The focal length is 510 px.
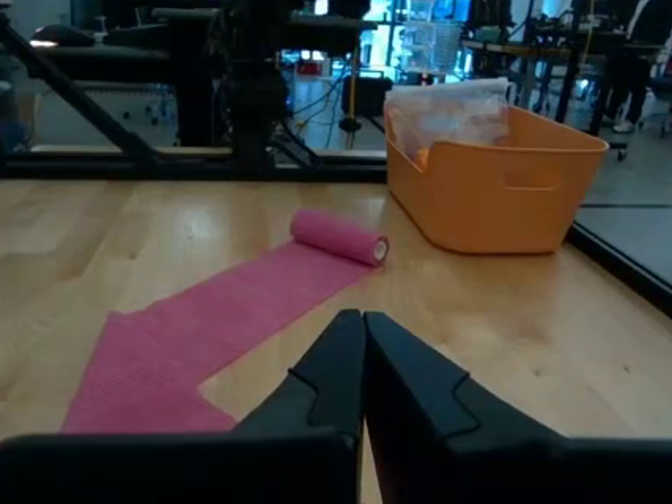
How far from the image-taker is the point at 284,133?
760mm

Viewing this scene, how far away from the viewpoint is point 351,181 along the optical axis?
0.74 m

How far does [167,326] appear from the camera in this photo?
0.39 m

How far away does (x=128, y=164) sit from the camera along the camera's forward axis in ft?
2.30

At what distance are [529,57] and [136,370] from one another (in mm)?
4645

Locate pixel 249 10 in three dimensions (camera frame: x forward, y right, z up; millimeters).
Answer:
(565, -98, 272)

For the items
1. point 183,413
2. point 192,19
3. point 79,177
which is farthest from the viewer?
point 192,19

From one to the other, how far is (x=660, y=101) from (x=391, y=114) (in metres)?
5.84

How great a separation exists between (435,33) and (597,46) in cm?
131.5

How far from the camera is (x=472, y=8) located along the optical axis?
14.224 feet

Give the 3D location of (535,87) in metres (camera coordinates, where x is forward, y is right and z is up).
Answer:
(4.611, 1.783, 1.473)

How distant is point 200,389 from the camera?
1.083 ft

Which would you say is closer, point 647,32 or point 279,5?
point 279,5

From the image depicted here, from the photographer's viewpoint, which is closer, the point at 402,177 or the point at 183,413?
the point at 183,413

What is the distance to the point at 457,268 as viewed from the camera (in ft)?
1.70

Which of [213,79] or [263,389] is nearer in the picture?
[263,389]

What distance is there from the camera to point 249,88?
65.7 centimetres

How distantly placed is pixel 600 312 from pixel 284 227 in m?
0.32

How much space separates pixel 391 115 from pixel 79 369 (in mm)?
491

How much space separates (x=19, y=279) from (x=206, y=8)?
786mm

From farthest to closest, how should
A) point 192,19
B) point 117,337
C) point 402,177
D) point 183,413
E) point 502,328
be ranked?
point 192,19
point 402,177
point 502,328
point 117,337
point 183,413

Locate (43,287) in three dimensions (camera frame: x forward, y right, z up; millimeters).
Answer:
(428, -253, -31)

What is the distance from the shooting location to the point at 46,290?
42.3 centimetres
